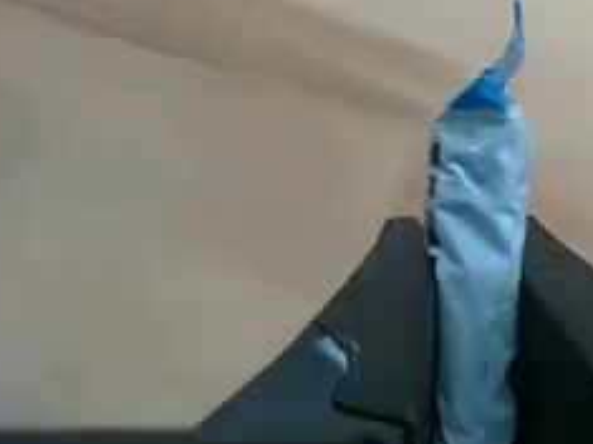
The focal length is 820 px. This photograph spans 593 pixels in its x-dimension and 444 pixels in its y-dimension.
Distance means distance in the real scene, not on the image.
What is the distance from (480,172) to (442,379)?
0.023 meters

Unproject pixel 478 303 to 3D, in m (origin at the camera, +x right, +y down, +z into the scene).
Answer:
(0.020, 0.009, 0.088)

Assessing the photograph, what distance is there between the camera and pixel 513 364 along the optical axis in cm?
8.8

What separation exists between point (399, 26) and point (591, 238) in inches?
2.43

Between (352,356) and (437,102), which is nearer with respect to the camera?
(352,356)

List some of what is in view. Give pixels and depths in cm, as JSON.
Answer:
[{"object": "blue-and-white candy bar", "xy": [478, 155], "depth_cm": 9.1}]

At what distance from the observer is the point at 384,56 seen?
171 millimetres

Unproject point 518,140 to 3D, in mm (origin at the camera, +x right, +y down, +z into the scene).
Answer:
(26, -9, 92)

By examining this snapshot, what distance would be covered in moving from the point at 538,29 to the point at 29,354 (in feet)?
0.408

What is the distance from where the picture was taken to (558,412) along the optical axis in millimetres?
75

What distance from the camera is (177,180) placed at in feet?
0.566

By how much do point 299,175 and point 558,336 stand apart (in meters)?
0.103

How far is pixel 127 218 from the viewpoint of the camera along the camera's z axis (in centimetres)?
17.3

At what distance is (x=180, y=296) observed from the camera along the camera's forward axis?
0.571 ft

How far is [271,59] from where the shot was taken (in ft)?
0.561

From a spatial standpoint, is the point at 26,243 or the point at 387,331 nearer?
the point at 387,331

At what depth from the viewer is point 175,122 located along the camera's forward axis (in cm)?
17.2
